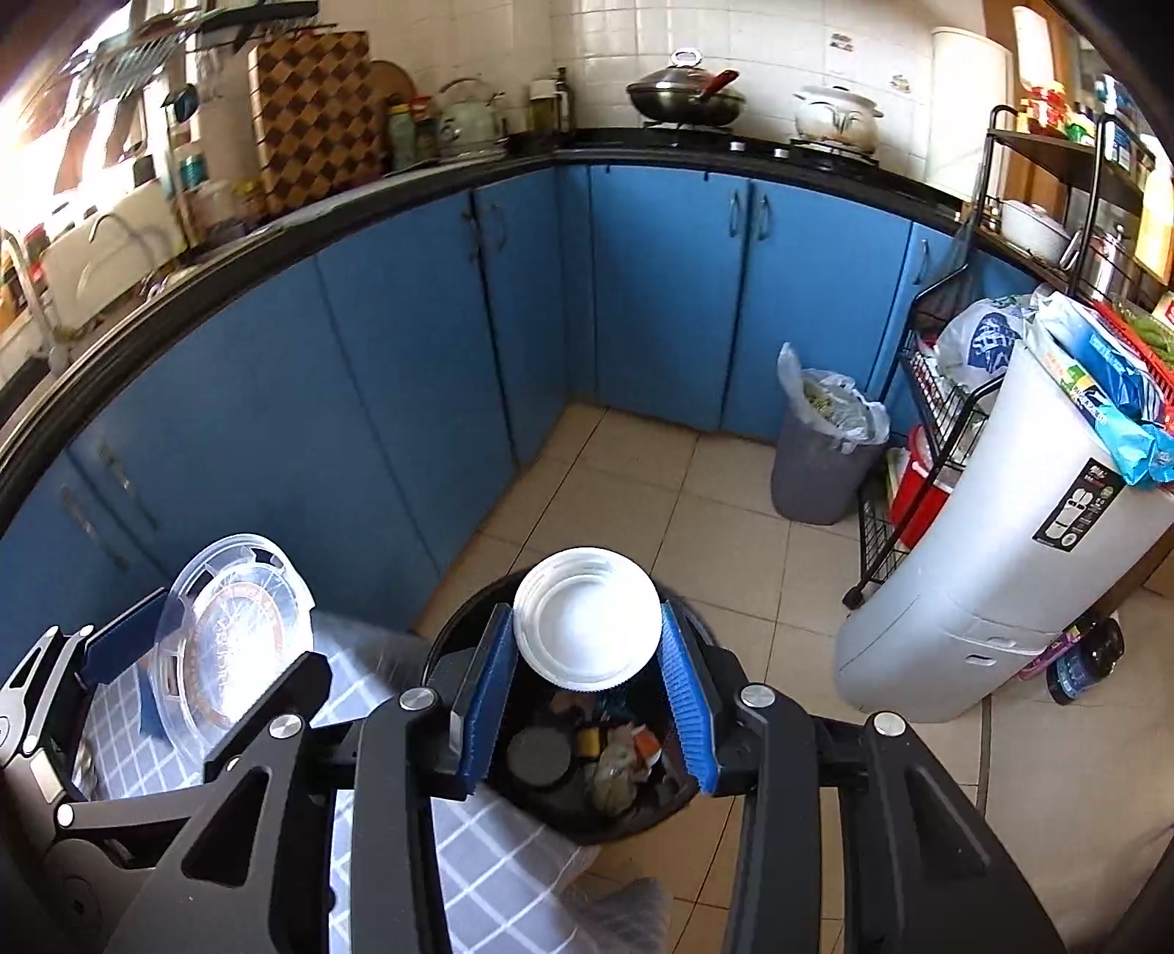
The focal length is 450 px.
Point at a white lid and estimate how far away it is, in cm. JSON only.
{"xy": [585, 607], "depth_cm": 12.2}
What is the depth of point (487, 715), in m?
0.081
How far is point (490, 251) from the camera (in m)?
0.757
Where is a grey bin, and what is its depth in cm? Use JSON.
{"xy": [817, 478], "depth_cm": 94.4}
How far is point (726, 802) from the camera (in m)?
0.636
